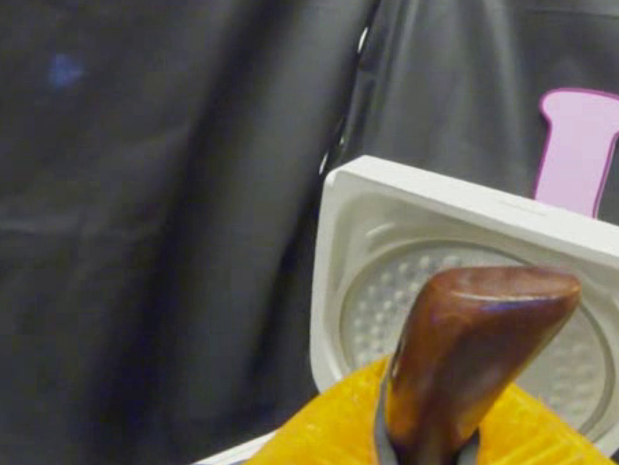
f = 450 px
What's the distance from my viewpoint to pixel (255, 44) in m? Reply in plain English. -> Roughly 0.548 m from the viewpoint.
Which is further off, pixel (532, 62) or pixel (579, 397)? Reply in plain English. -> That would be pixel (532, 62).
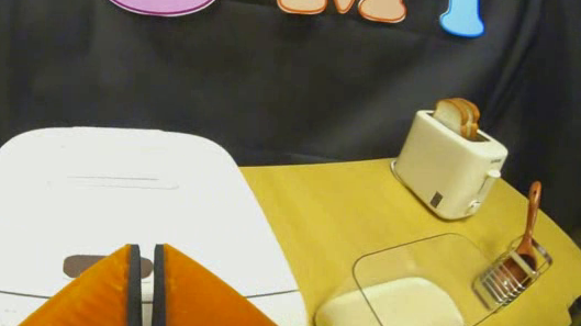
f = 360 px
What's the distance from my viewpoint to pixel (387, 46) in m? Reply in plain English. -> Roughly 0.754 m from the viewpoint.
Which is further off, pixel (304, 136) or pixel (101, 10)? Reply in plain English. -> That would be pixel (304, 136).
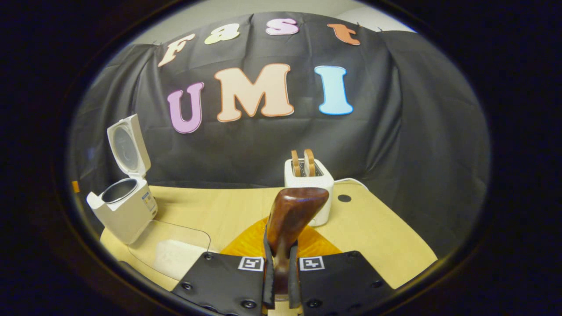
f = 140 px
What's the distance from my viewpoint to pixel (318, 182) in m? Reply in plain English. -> Roughly 0.329 m from the viewpoint.
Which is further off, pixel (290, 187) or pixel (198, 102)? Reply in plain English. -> That would be pixel (198, 102).
